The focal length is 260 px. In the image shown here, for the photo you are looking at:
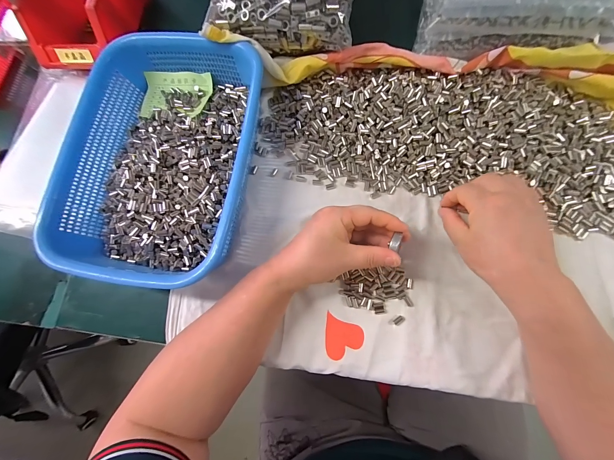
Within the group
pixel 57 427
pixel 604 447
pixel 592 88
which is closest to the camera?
pixel 604 447

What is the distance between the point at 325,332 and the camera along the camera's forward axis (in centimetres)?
28.6

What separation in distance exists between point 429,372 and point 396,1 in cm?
54.9

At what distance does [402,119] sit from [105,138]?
0.364 m

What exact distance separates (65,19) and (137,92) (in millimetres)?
187

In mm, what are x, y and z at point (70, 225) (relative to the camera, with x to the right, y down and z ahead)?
(-265, -5, 294)

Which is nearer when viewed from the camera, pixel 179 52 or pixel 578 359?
pixel 578 359

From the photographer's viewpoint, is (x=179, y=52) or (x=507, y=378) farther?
(x=179, y=52)

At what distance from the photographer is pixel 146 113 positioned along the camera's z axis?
352 mm

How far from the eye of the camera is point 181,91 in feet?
1.140

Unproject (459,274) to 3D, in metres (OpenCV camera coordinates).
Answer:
(0.166, 0.048, 0.285)

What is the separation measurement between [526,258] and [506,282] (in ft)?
0.083

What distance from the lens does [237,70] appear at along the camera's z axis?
331mm

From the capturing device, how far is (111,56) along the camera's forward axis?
1.017 ft

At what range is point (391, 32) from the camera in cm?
46.1

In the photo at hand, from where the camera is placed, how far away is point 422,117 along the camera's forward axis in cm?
30.7

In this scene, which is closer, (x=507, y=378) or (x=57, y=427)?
(x=507, y=378)

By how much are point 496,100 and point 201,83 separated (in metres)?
0.365

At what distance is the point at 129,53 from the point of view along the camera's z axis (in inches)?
12.55

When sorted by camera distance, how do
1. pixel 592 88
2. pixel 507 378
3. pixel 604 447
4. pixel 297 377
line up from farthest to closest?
pixel 297 377
pixel 592 88
pixel 507 378
pixel 604 447

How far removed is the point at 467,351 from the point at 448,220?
136 millimetres

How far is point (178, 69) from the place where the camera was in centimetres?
34.7

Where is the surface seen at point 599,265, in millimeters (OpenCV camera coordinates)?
(303, 37, 272)
